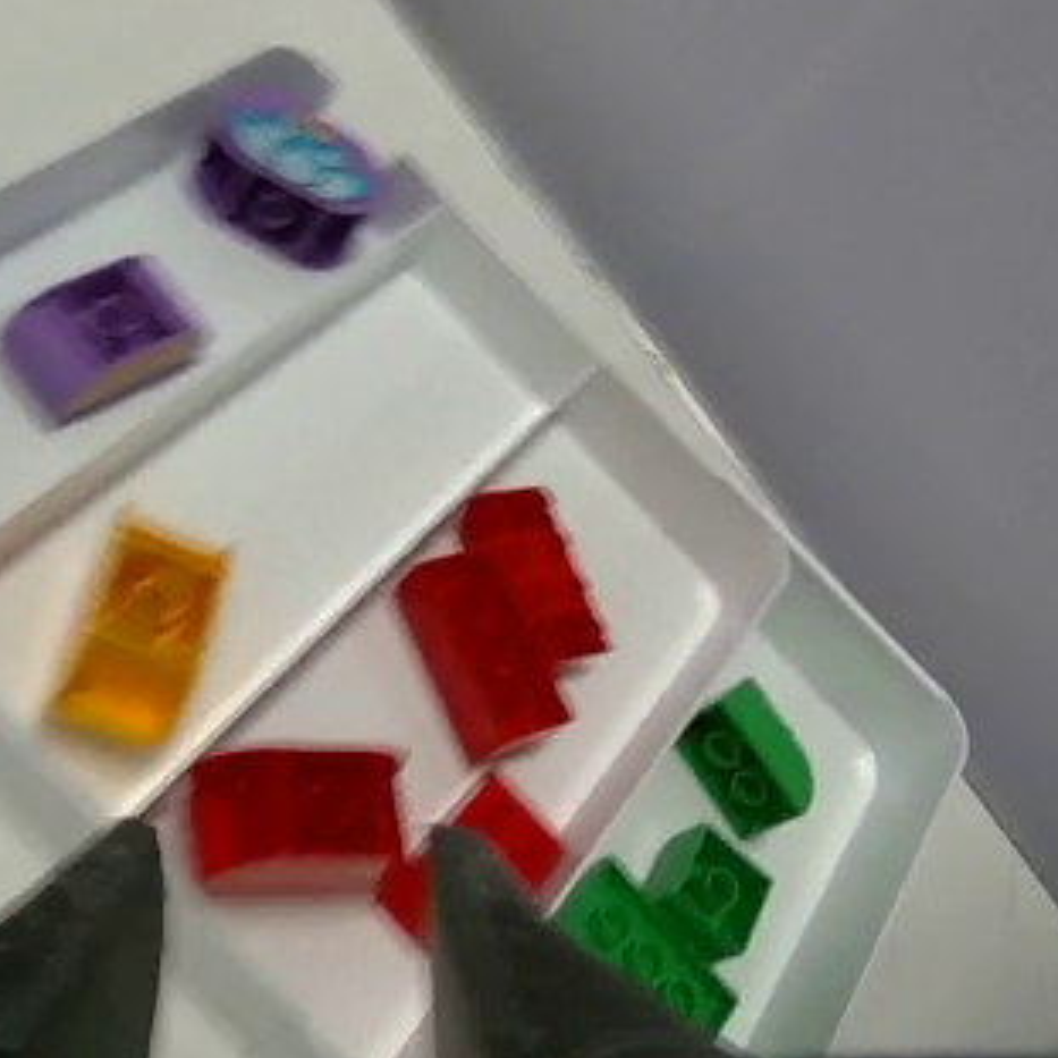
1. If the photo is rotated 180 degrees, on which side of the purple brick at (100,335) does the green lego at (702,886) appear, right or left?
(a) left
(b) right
(a) left
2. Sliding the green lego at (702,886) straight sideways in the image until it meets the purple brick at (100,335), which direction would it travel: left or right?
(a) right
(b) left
(b) left
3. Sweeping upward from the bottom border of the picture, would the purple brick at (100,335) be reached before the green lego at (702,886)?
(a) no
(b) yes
(a) no
